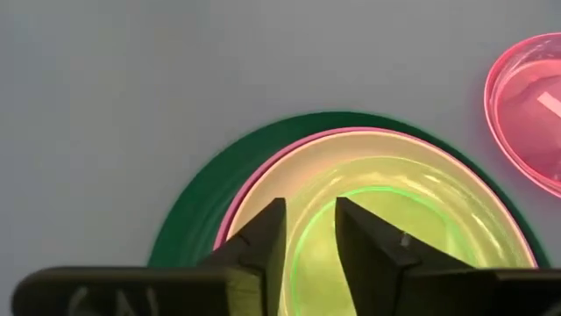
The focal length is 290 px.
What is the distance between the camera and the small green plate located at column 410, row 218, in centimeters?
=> 18.4 centimeters from the camera.
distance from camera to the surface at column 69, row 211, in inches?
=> Roughly 9.0 inches.
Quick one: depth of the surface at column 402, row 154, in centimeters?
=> Its depth is about 18.5 centimeters.
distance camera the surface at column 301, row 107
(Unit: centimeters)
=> Roughly 24.8 centimeters.
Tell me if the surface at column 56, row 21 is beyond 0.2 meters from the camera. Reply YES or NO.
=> YES
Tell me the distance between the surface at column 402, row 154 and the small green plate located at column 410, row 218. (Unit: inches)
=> Just about 1.7 inches.
